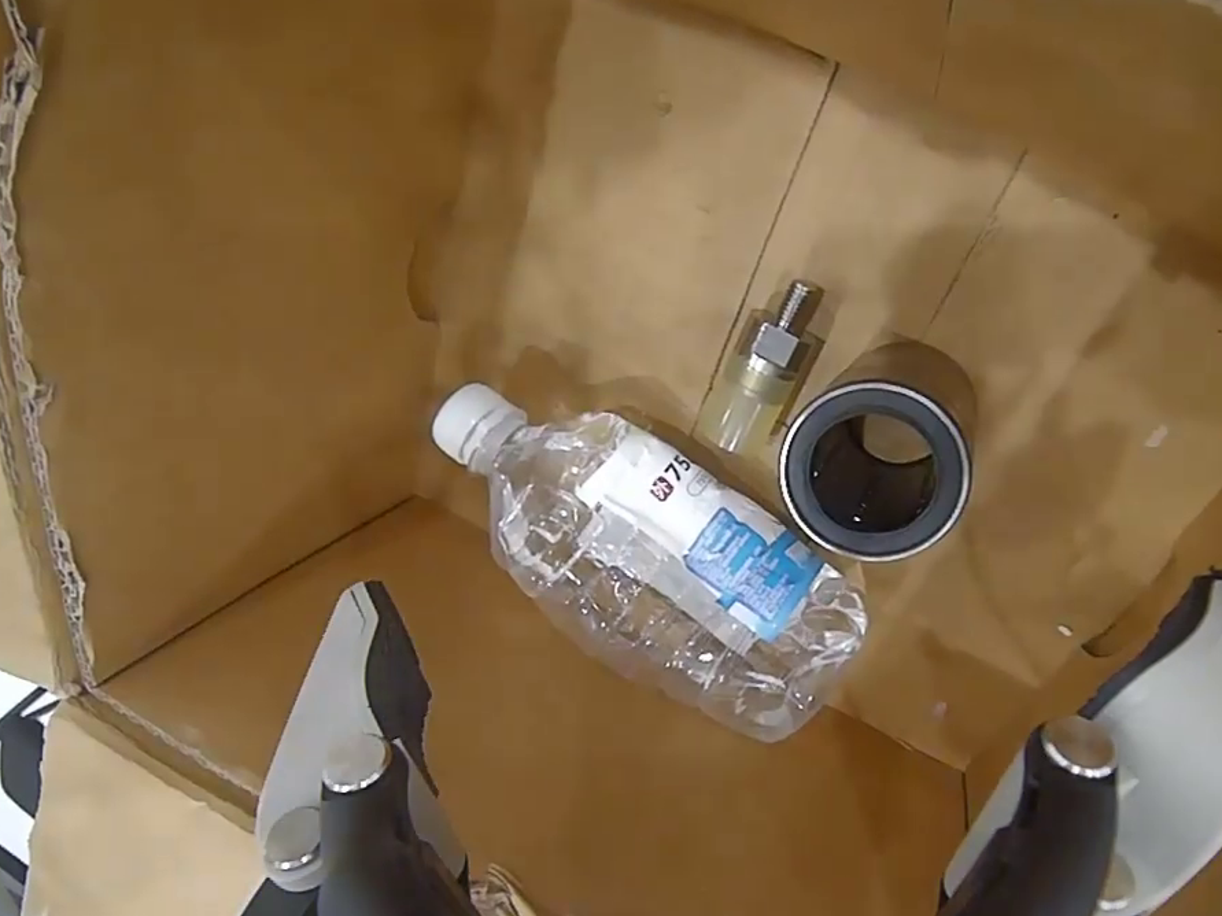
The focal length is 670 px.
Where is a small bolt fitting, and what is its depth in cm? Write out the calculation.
Position in the image: (771, 355)
Edge pixels: (719, 449), (810, 284)
Span in pixels = sqrt((810 - 719)^2 + (449 - 284)^2) = 188 px
Actual span ≈ 6.9 cm
Distance from the camera = focal length * actual span / span in pixels = 670 * 6.9 / 188 = 24.6 cm
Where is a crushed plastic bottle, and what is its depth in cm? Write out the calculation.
Position in the image: (671, 562)
Edge pixels: (435, 415), (834, 688)
Span in pixels = sqrt((834 - 435)^2 + (688 - 415)^2) = 483 px
Actual span ≈ 18.5 cm
Distance from the camera = focal length * actual span / span in pixels = 670 * 18.5 / 483 = 25.7 cm
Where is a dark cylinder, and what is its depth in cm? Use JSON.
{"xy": [879, 473], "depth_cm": 21.2}
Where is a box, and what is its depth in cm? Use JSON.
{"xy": [188, 331], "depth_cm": 17.0}
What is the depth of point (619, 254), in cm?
24.6
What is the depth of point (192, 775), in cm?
18.5
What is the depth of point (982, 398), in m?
0.229
